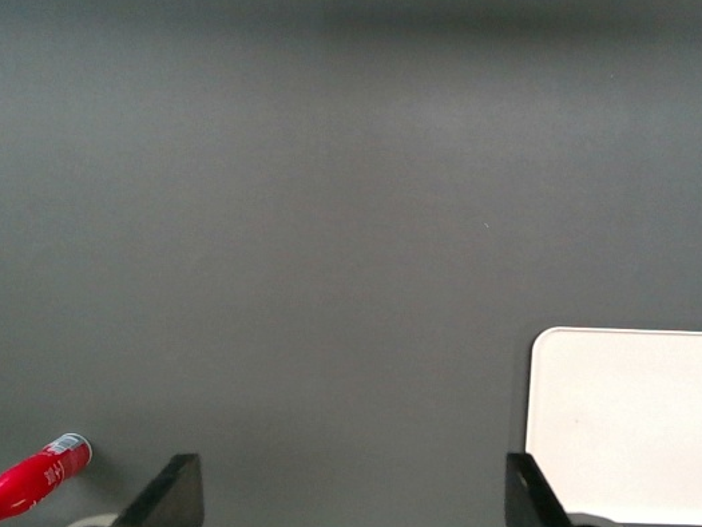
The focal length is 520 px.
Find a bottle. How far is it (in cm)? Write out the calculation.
Position in the image: (28, 482)
Edge pixels: (6, 470), (30, 507)
Size in the image = √((30 − 6)² + (507 − 470)²) = 44 px
True size ≈ 5.2 cm
Distance from the camera = focal length × true size ÷ size in the image = 520 × 5.2 ÷ 44 = 61.5 cm
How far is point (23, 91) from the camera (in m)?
0.63
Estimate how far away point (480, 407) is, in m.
0.68
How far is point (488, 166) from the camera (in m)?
0.64
